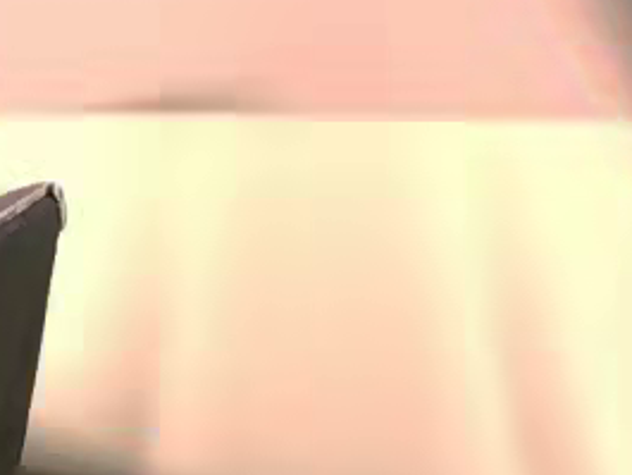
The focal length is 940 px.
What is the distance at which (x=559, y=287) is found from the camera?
21.5cm

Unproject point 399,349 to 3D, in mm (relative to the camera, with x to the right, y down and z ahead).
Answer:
(18, 23, 202)

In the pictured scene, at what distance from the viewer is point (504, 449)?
0.609ft

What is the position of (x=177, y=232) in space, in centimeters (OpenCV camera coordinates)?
(-3.2, -0.1, 22.2)

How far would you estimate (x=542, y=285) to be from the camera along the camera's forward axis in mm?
215

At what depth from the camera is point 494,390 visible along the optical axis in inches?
7.69

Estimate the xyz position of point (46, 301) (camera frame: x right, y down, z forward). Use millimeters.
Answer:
(-27, 6, 95)

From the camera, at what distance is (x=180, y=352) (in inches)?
7.83

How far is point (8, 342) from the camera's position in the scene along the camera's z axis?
0.278ft

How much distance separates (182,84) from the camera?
0.855 feet

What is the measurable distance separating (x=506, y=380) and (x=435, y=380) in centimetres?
1.5

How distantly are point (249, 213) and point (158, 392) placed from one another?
0.05 metres

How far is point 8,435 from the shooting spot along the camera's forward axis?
84 mm

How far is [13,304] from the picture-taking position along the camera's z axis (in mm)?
86
